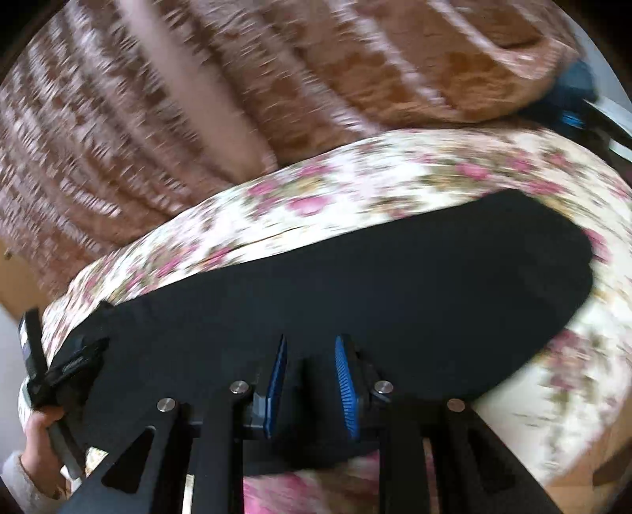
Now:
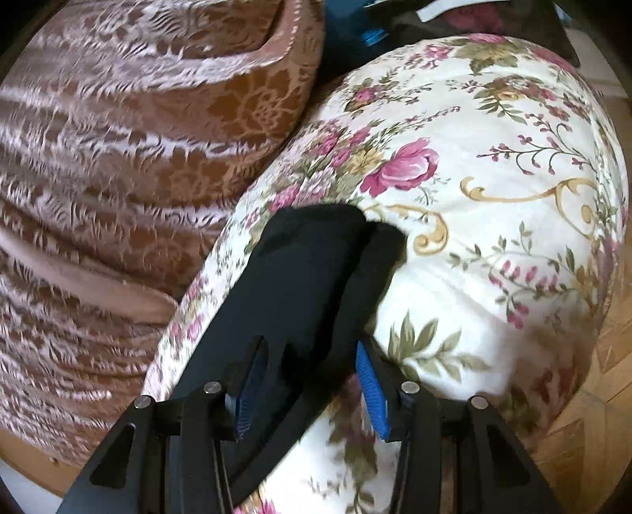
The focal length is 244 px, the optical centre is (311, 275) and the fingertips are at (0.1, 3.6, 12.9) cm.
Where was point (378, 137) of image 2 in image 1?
[571, 204]
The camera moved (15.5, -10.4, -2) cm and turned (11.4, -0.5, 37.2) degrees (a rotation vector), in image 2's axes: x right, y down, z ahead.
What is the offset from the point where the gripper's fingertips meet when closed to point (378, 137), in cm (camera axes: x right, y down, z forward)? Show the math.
Match in image 1: (571, 204)
Lens distortion: too large to triangulate
Depth by eye: about 21.4 cm
Right of the camera: about 6.9 cm
Down from the camera: about -14.2 cm
Offset = (right, down, depth) - fingertips = (6.9, -14.2, 21.4) - (0.1, 3.6, 12.9) = (6.8, -17.8, 8.5) cm
Between the fingers? no
